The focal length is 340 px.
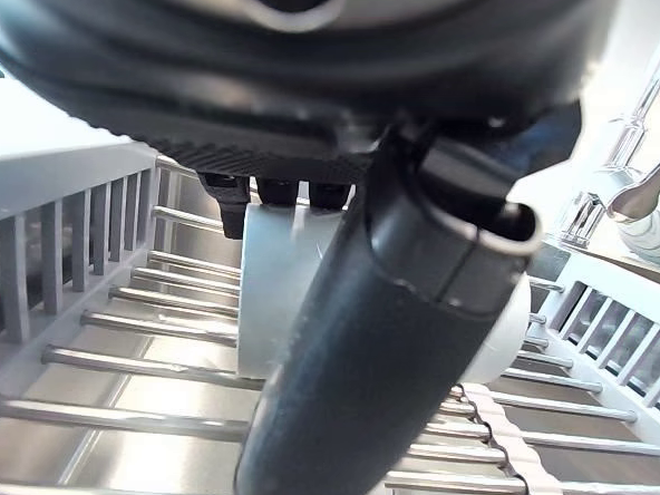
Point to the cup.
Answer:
(283, 281)

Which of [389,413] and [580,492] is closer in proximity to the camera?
[389,413]

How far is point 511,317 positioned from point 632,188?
11.52 inches

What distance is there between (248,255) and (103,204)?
0.108m

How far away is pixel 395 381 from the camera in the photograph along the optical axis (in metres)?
0.058

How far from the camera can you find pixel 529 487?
0.442 feet

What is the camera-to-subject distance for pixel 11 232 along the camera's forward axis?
0.115m

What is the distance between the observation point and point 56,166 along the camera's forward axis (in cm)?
13.1

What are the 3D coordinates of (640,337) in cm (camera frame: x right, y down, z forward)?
(20.8, 6.0, 21.9)

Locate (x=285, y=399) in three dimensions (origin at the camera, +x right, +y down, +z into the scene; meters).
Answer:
(-0.009, 0.030, 0.065)

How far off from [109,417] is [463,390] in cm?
15.9

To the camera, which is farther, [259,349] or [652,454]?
[652,454]

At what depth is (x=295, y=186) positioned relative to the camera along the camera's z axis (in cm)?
12.1

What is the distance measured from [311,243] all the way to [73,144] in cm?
11.4

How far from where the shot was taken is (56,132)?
0.163 m

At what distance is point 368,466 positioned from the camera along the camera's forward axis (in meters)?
0.069

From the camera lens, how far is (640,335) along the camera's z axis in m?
0.220

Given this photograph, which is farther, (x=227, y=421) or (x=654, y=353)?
(x=654, y=353)
